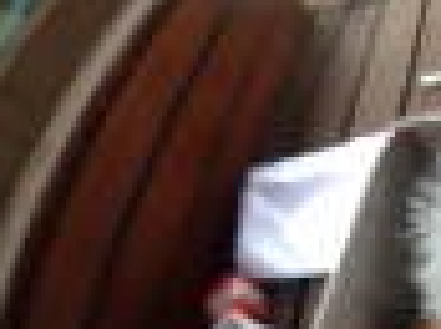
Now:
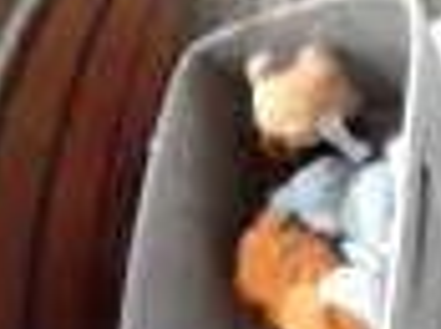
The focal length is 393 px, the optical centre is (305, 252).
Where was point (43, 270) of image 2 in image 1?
[116, 280]
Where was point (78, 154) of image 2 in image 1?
[174, 168]
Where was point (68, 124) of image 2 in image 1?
[170, 135]
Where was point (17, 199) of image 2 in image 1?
[105, 202]
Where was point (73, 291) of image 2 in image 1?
[142, 306]
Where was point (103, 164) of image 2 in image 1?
[197, 183]
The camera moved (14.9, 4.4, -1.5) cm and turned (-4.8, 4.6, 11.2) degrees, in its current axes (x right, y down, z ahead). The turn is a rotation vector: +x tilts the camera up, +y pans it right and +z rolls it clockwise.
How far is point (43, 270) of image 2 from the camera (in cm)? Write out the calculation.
Match in image 1: (116, 280)
Lens distortion: too large to triangulate
Estimated depth ≈ 87.8 cm
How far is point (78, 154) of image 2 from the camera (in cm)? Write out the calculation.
Match in image 1: (174, 168)
Lens distortion: too large to triangulate
Estimated depth ≈ 95.6 cm
